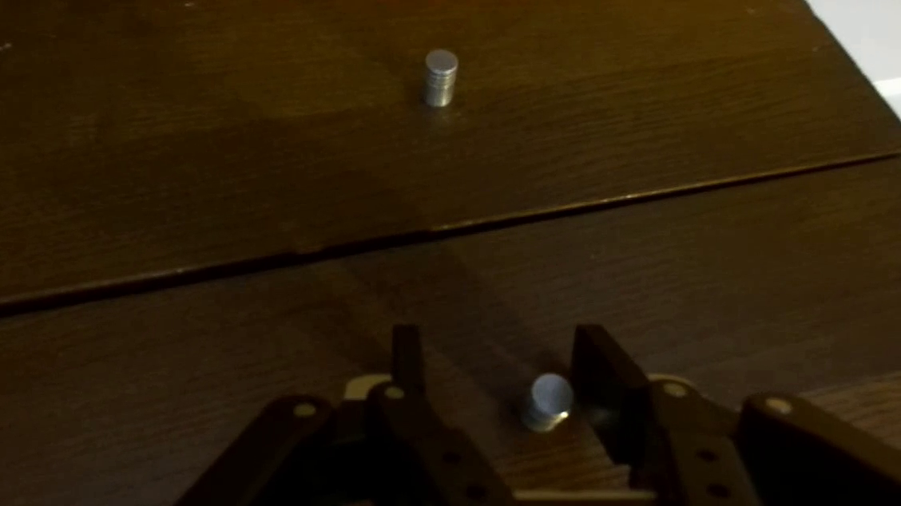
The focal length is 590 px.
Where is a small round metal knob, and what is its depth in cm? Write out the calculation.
Pixel: (547, 402)
Edge pixels: (537, 432), (559, 375)
Size in pixels = sqrt((559 - 537)^2 + (432 - 375)^2) = 61 px
Physical size ≈ 1.7 cm
Distance from the camera = focal length * physical size / size in pixels = 590 * 1.7 / 61 = 16.4 cm
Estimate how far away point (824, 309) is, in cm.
18.0
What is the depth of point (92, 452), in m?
0.16
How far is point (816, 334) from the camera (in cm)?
17.6
